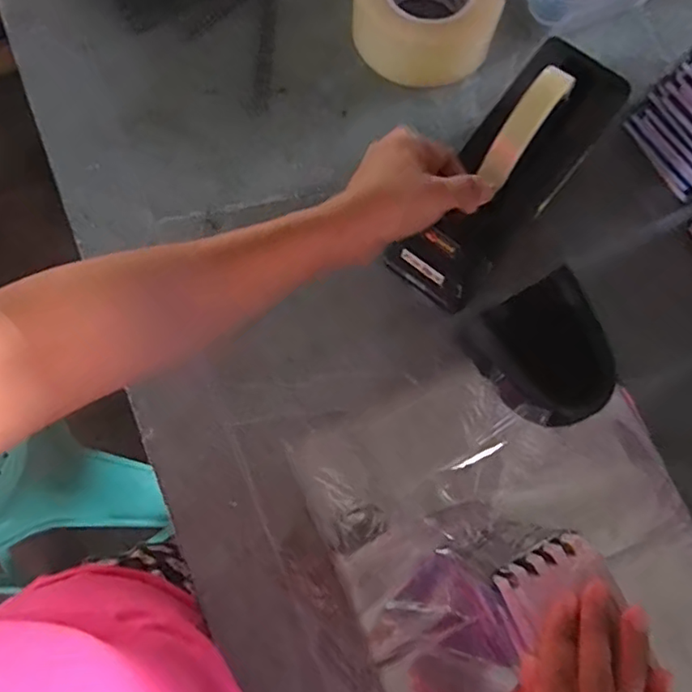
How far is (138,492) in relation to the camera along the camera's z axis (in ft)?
2.837

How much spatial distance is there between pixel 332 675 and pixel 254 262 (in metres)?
0.284

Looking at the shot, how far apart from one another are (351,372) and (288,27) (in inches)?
13.64

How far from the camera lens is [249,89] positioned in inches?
20.60

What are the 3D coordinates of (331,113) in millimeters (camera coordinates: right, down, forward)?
(-14, -212, 526)

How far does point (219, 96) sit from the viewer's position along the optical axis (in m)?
0.512

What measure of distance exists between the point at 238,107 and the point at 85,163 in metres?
0.142

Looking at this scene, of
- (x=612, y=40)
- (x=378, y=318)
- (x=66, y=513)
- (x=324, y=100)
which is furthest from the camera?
(x=66, y=513)

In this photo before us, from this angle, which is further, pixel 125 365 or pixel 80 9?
pixel 80 9

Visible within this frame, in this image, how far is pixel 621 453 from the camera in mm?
442

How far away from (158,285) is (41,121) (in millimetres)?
305

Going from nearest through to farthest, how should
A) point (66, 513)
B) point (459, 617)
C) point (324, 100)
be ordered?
1. point (459, 617)
2. point (324, 100)
3. point (66, 513)

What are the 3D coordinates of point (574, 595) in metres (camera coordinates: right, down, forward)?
(0.114, 0.124, 0.287)

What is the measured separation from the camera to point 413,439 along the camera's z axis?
0.447 metres

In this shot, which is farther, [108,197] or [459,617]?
[108,197]

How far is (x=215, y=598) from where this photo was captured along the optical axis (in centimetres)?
41.1

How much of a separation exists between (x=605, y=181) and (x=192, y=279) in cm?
37.1

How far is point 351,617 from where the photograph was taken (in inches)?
16.07

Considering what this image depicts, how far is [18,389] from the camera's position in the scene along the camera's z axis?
11.12 inches

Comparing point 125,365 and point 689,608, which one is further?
point 689,608

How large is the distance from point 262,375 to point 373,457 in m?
0.107

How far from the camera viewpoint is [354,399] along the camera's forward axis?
1.502 ft

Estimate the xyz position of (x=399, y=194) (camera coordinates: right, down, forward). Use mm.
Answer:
(32, -90, 345)
